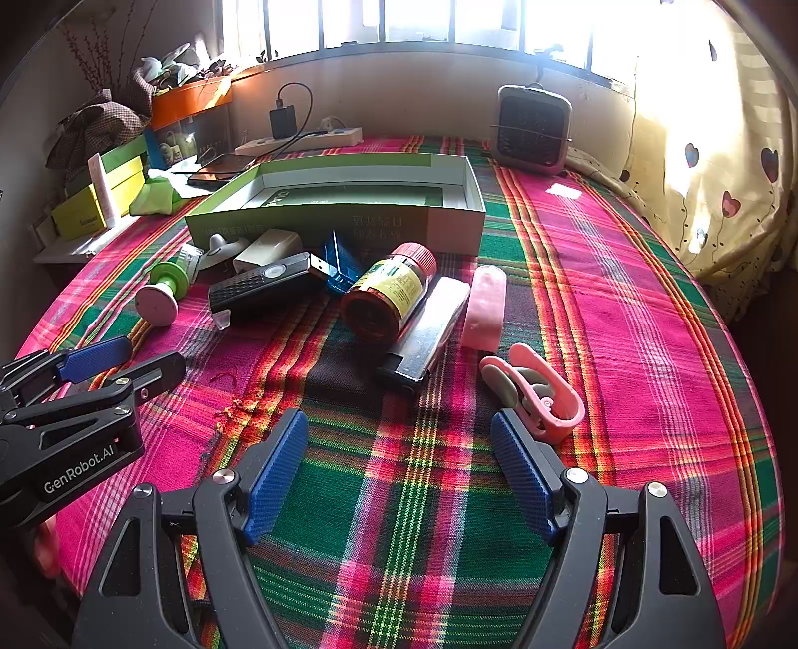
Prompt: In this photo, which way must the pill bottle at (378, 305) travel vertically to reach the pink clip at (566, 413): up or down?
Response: down

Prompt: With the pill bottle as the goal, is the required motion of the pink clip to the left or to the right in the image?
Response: left

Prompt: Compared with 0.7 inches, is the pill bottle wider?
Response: yes

